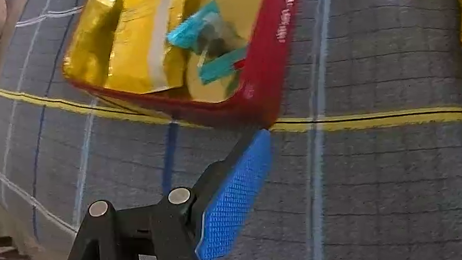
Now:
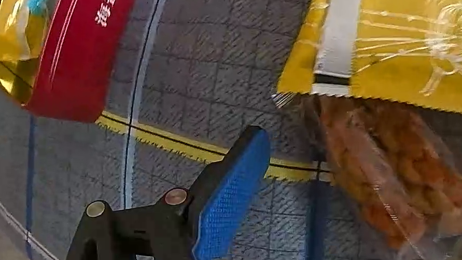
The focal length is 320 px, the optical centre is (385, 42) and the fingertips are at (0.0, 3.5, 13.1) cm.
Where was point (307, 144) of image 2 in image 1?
out of view
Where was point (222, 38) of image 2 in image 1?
[397, 37]
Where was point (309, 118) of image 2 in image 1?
out of view
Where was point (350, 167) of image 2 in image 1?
out of view
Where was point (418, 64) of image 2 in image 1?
out of view
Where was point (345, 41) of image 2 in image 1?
out of view
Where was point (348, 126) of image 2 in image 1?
out of view
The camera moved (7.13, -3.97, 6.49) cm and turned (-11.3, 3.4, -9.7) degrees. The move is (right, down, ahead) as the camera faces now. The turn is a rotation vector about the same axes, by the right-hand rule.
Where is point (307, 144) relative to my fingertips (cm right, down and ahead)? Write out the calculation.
Match in image 1: out of view, so can't triangulate
Estimated depth ≈ 12.5 cm
Right of the camera ≈ -3.2 cm
Down from the camera ≈ 4.2 cm
From the fingertips = (right, down, depth) - fingertips = (-3.2, 4.2, 12.5) - (0.0, 3.5, 13.1) = (-3.2, 0.7, -0.6) cm
Would closing now pinch that exact spot? maybe
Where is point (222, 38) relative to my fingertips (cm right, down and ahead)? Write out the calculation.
Match in image 1: (397, 37)
Lens distortion: too large to triangulate
Estimated depth ≈ 13.5 cm
Right of the camera ≈ -7.6 cm
Down from the camera ≈ -0.2 cm
From the fingertips = (right, down, depth) - fingertips = (-7.6, -0.2, 13.5) - (0.0, 3.5, 13.1) = (-7.6, -3.7, 0.4) cm
Would closing now pinch that exact spot? no
